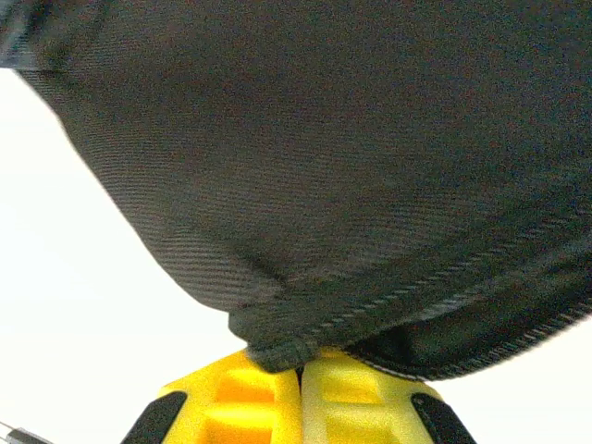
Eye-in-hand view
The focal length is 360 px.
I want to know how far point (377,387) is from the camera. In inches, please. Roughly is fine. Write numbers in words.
three inches
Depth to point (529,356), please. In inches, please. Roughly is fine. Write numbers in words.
six inches
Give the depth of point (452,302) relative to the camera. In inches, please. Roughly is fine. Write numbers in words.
three inches
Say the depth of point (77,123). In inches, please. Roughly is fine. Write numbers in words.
seven inches
